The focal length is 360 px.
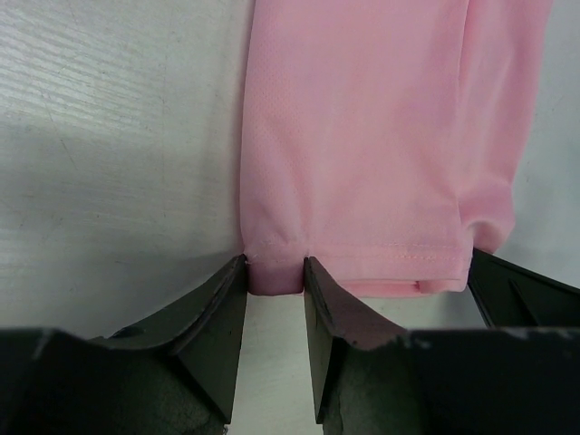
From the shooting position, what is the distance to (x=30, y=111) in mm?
106

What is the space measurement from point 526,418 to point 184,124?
0.427ft

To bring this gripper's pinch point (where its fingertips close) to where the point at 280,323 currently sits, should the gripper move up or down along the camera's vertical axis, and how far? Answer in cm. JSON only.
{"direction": "down", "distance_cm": 3.4}

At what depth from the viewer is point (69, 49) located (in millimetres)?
108

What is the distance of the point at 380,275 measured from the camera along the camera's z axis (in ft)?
0.619

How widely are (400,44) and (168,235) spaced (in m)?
0.152

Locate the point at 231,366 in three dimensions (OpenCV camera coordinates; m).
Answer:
(-0.017, 0.044, 0.108)

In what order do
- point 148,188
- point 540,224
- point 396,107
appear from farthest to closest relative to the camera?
point 540,224 > point 396,107 > point 148,188

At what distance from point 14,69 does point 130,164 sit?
41 mm

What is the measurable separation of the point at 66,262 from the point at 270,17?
11.8cm

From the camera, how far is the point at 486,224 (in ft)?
0.793

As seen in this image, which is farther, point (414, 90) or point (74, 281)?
point (414, 90)

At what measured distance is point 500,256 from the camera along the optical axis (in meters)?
0.311

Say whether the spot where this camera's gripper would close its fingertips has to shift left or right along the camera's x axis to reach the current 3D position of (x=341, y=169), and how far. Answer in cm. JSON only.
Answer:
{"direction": "right", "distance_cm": 3.1}

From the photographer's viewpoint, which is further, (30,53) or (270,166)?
(270,166)

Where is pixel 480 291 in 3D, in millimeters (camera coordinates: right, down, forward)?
(134, 49, 246)

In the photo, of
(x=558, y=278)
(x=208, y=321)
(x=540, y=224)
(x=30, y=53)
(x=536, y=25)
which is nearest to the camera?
(x=208, y=321)

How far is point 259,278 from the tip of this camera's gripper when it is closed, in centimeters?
1.0

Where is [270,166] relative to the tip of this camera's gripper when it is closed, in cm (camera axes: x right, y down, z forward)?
(-0.2, -4.0, -0.4)

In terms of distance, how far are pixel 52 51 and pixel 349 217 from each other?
134 millimetres

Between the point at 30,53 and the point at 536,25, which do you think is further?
the point at 536,25

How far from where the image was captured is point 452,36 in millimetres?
204

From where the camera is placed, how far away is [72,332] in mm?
124

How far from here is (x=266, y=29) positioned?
0.459ft

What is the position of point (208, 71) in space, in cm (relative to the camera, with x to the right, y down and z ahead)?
(-3.0, -5.7, 13.4)

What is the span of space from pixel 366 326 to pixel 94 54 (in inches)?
4.52

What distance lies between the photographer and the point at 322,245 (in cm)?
17.0
